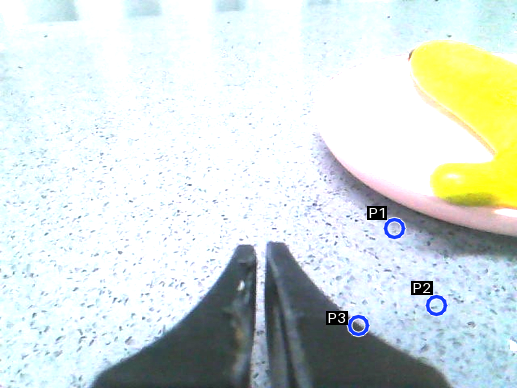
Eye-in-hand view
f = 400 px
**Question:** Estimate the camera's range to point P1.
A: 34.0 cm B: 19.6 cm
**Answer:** B: 19.6 cm

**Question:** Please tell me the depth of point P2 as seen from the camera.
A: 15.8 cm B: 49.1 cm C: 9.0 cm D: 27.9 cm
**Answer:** A: 15.8 cm

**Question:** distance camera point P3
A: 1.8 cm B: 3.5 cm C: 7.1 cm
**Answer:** C: 7.1 cm

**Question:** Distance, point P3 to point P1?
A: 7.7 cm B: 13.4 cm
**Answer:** B: 13.4 cm

